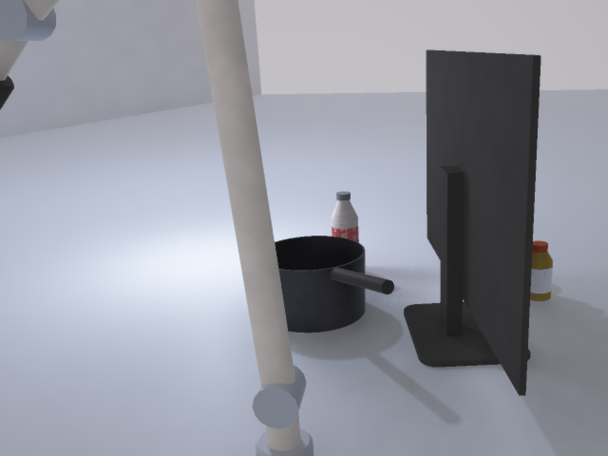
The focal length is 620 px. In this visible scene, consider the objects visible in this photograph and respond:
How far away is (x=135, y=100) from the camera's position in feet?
17.030

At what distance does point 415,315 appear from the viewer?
43.26 inches

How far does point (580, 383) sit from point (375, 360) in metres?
0.294

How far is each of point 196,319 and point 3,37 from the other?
2.101 ft

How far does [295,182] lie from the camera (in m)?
2.269

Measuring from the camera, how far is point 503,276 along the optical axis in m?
0.768

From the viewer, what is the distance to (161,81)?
5.424m

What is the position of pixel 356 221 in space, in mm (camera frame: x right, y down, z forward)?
(111, -13, 1318)

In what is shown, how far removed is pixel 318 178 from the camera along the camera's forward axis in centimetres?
232.6

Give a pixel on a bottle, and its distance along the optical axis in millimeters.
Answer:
(541, 272), 1135 millimeters

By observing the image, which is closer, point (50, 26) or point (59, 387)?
point (50, 26)

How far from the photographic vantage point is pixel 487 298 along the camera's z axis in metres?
0.846

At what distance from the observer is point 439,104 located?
3.642 feet

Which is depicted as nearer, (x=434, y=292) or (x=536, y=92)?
(x=536, y=92)

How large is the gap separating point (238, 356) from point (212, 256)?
537mm

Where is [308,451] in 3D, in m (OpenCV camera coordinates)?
(0.005, 0.256, 0.716)

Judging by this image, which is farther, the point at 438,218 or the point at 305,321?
the point at 438,218

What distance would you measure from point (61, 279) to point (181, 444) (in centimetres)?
75.5
